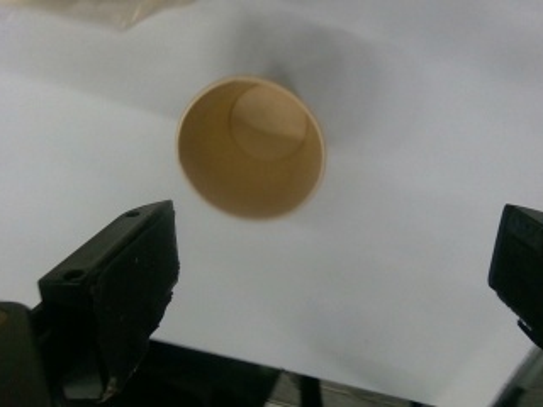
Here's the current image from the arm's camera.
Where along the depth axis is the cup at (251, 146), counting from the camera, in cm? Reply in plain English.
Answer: I'd say 26.1 centimeters.
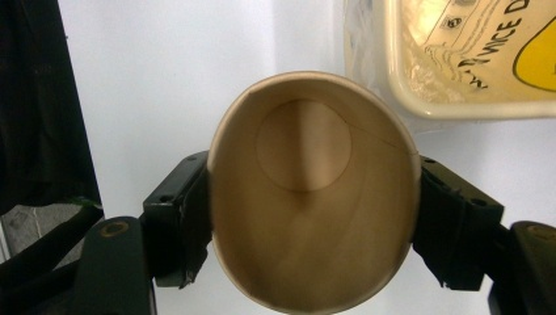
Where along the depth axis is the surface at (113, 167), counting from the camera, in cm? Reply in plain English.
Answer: I'd say 31.1 centimeters.
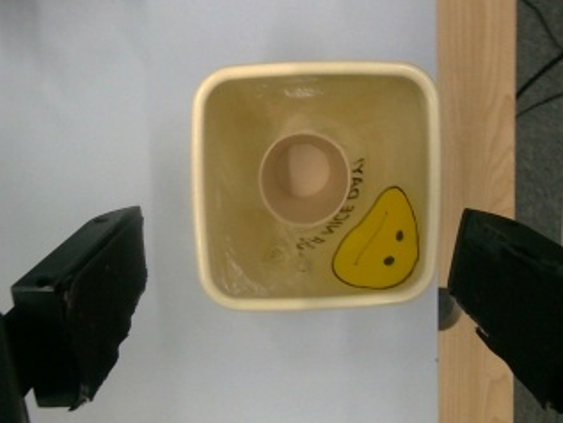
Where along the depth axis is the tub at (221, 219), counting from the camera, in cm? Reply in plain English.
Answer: I'd say 27.2 centimeters.
